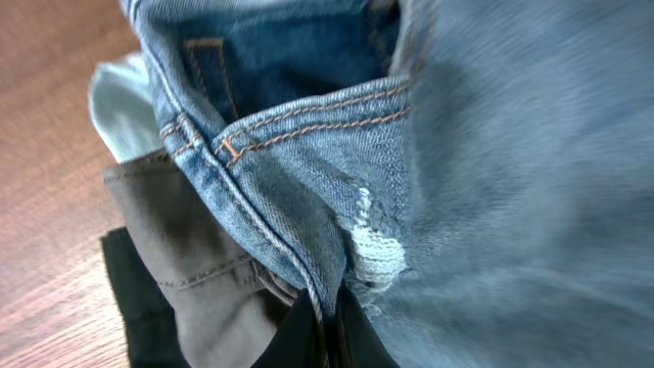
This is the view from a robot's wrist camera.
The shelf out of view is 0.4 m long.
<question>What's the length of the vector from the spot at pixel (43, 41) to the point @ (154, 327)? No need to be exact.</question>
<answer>6 inches</answer>
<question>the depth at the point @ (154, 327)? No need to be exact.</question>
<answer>5 inches</answer>
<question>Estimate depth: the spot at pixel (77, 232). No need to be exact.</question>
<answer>7 inches</answer>
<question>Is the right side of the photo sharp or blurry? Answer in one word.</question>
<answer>Blurry</answer>
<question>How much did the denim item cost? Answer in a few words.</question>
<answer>Can't tell from the photo.</answer>
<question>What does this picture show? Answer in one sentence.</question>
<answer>A close-up of blue denim with orange-brown stitching, held at the bottom by dark gripper tips, with other folded fabrics beside it on a brown wood-grain surface.</answer>
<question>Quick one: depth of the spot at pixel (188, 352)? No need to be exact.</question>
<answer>5 inches</answer>
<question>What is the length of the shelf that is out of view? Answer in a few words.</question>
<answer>0.4 m</answer>
